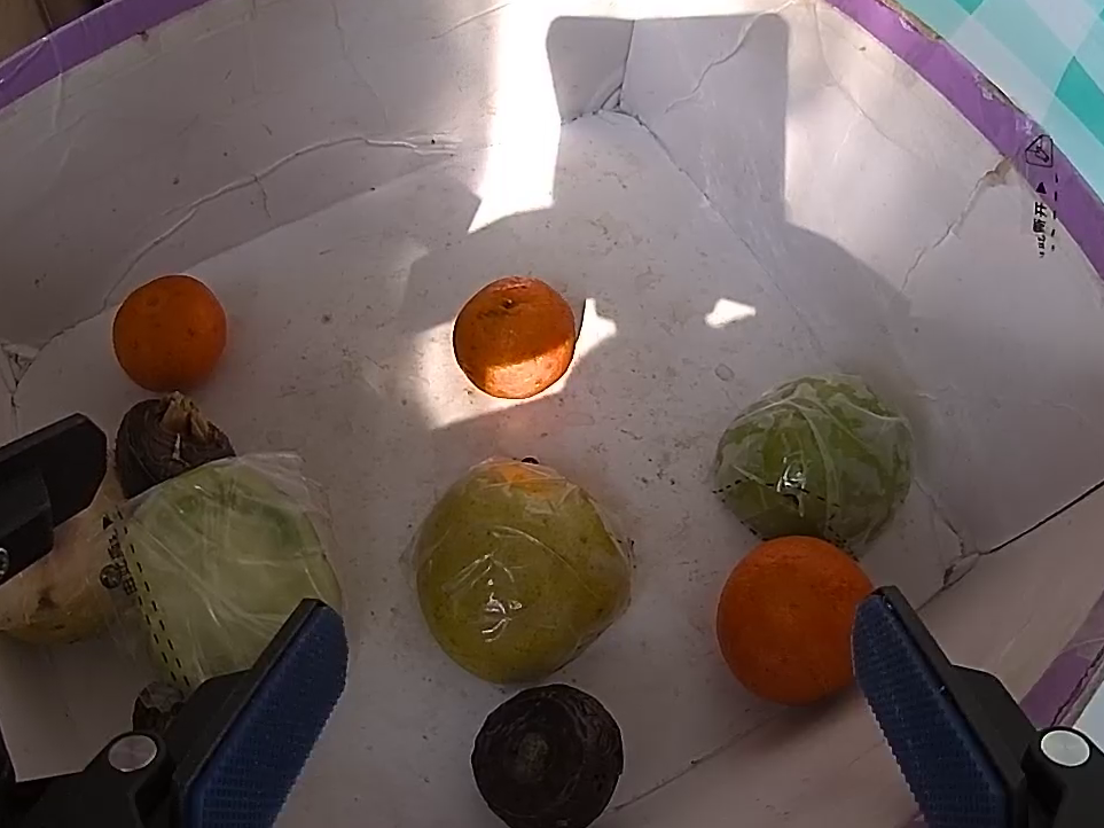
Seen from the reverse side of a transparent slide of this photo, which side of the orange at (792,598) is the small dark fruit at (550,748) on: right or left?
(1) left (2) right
2

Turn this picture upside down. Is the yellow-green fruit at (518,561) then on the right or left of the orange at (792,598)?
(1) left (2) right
2

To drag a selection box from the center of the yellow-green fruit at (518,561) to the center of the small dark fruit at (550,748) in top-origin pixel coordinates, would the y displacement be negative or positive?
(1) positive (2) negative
1

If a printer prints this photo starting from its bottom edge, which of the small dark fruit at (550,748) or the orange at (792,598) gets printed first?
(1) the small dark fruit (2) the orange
1

